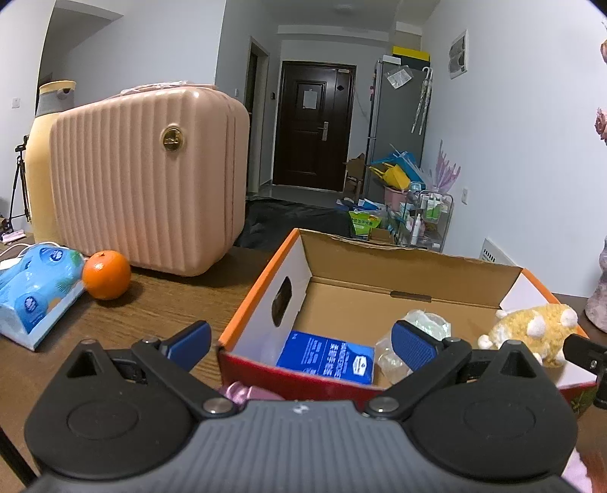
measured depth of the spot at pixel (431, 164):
224 cm
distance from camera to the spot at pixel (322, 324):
30 cm
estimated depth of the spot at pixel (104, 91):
221 cm
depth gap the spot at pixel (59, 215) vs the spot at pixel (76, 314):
7 cm
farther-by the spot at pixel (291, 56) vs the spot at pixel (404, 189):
160 cm
